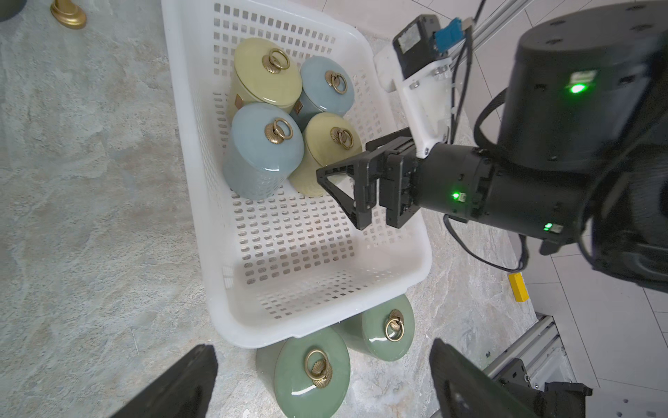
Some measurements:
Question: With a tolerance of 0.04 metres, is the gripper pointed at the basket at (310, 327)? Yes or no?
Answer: No

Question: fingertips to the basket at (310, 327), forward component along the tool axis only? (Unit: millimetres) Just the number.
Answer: 81

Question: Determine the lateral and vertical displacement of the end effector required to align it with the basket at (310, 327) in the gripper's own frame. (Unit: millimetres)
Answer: 13 left; 87 down

